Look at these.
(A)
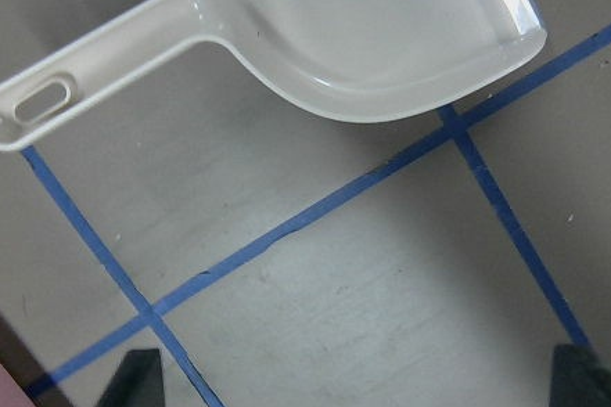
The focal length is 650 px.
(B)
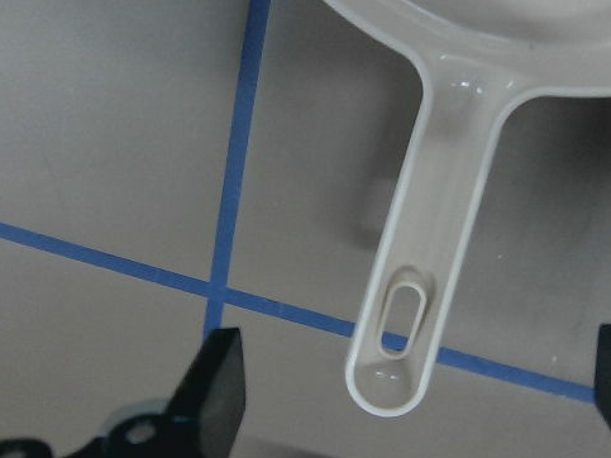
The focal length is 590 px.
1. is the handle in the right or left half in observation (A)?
left
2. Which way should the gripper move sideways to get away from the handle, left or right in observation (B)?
left
